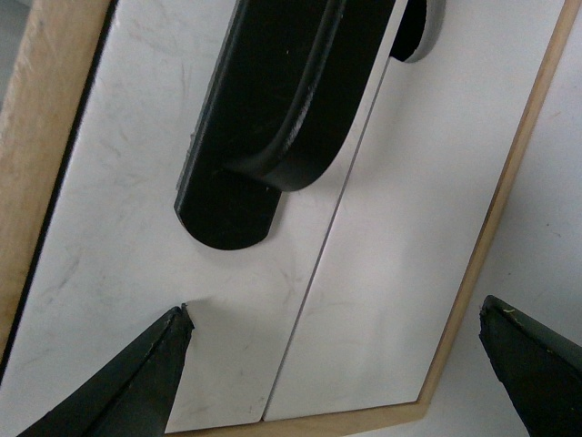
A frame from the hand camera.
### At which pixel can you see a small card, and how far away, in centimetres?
I can't see the small card here.

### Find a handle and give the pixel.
[274, 109]

